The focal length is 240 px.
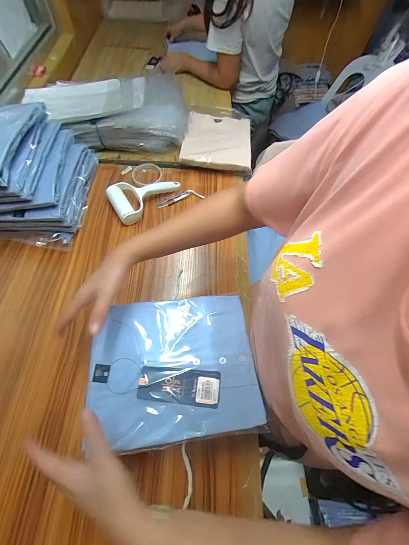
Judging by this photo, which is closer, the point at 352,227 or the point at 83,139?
the point at 352,227

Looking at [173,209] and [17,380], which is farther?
[173,209]

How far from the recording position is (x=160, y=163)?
0.734 m

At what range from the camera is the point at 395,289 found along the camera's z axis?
164 mm

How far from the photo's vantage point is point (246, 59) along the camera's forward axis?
0.886 metres

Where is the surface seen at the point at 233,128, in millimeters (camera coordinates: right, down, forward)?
(100, -493, 821)

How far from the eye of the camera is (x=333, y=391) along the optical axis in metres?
0.192

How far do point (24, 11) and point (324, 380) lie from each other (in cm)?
136.4

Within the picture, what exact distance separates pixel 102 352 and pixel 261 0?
3.528 feet

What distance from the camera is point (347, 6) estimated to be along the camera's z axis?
1.619 meters

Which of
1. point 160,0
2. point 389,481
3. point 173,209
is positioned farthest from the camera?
point 160,0

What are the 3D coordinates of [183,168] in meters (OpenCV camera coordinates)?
(-0.065, -0.319, 0.735)

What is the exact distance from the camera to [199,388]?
0.361m

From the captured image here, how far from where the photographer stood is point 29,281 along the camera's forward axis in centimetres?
53.4

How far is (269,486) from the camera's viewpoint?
103.9 cm

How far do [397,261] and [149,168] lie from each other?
69.1 cm

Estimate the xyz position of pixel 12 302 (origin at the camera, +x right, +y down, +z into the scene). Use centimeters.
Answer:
(-40.8, 6.4, 51.2)

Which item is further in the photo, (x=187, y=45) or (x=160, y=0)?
(x=160, y=0)

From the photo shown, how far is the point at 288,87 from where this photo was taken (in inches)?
70.79

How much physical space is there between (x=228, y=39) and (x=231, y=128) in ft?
0.878

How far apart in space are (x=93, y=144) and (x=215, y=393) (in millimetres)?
732

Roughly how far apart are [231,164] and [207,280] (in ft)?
1.174

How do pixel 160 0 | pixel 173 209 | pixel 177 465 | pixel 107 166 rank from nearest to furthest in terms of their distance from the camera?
pixel 177 465 < pixel 173 209 < pixel 107 166 < pixel 160 0
